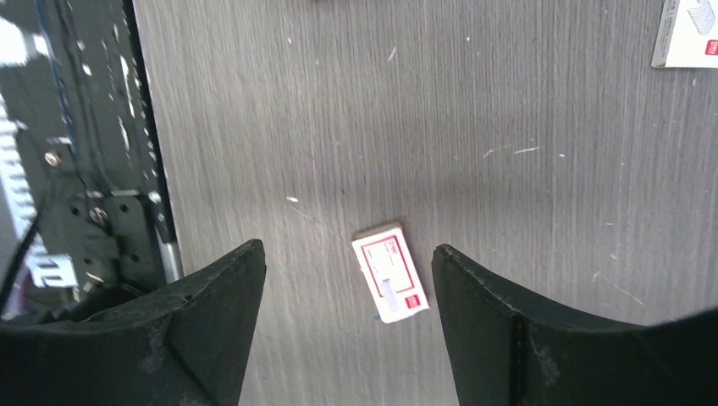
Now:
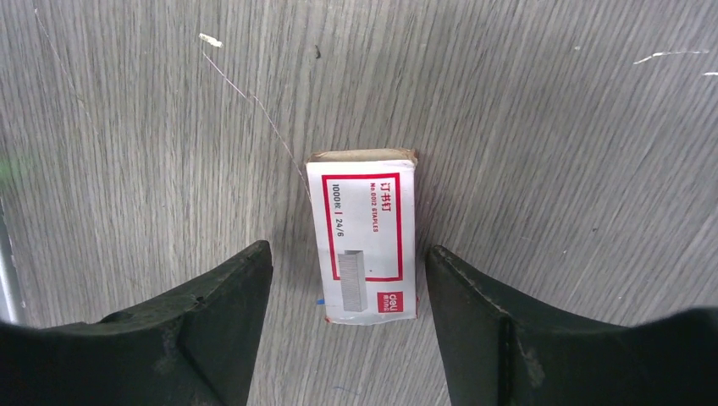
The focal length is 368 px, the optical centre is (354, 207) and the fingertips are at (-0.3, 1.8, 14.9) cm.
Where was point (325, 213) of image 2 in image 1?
[366, 264]
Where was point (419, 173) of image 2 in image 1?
[406, 232]
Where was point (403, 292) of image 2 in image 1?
[418, 294]
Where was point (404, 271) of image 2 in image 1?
[414, 282]
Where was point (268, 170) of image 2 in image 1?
[332, 252]
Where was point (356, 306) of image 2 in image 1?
[395, 309]
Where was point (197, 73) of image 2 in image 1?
[288, 215]
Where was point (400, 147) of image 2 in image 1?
[393, 222]
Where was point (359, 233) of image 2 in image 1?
[385, 269]
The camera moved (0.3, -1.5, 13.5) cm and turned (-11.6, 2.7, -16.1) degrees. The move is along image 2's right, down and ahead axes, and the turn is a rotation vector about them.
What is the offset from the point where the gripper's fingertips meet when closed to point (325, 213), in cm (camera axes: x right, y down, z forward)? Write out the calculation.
Same point in image 1: (366, 264)
Lens distortion: small
With the camera's turn undone = (366, 264) rotated by (11.6, -2.7, 16.1) degrees = (343, 189)
Parallax in y = 189 - 213 = -24 px
Pixels from centre = 189 - 207 = -18 px
Depth = (focal length × move down - pixels from centre × move ahead) / parallax = (368 × (-1.5) - (-18) × 13.5) / (-24) = (-552 - (-243)) / (-24) = -309 / (-24) = 12.9 cm
Right of the camera = (x - centre x) × depth / focal length = (325 - 354) × 12.9 / 368 = -1.0 cm
Down from the camera = (y - centre y) × depth / focal length = (213 - 207) × 12.9 / 368 = 0.2 cm
Offset = (right, down, depth) - fingertips = (-1.0, 0.2, 12.9) - (-0.3, 1.8, 14.9) = (-0.7, -1.6, -2.0) cm
Would closing now pinch that exact spot? no
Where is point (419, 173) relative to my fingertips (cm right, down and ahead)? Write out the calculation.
Same point in image 1: (406, 232)
Lens distortion: small
With the camera's turn undone = (406, 232) rotated by (11.6, -2.7, 16.1) degrees = (390, 169)
Parallax in x = 390 - 419 = -29 px
Pixels from centre = 390 - 354 = 36 px
Depth = (focal length × move right - pixels from centre × move ahead) / parallax = (368 × 0.3 - 36 × 13.5) / (-29) = (110.4 - 486) / (-29) = -375.6 / (-29) = 13.0 cm
Right of the camera = (x - centre x) × depth / focal length = (419 - 354) × 13.0 / 368 = 2.3 cm
Down from the camera = (y - centre y) × depth / focal length = (173 - 207) × 13.0 / 368 = -1.2 cm
Offset = (right, down, depth) - fingertips = (2.3, -1.2, 13.0) - (-0.3, 1.8, 14.9) = (2.6, -3.0, -1.9) cm
Would closing now pinch that exact spot? no
